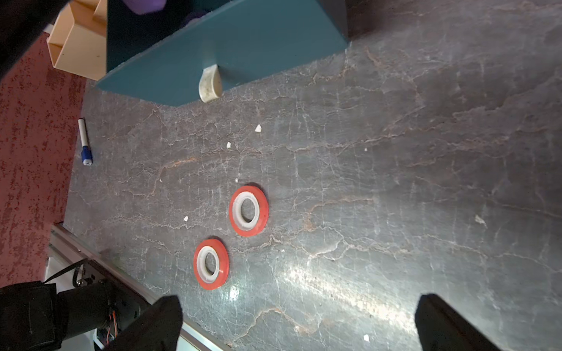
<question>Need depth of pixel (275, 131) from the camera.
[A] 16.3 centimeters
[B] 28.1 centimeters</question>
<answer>[B] 28.1 centimeters</answer>
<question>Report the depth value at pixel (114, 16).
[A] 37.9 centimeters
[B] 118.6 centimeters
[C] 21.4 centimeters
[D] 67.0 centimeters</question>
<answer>[C] 21.4 centimeters</answer>
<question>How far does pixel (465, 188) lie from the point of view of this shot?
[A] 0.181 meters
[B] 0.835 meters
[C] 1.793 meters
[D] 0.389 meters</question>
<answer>[A] 0.181 meters</answer>
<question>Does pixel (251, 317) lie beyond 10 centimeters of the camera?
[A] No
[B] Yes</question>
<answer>[B] Yes</answer>
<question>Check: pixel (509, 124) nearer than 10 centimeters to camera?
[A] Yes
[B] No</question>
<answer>[B] No</answer>
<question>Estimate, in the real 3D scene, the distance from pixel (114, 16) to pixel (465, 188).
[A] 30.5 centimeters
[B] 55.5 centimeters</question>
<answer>[A] 30.5 centimeters</answer>
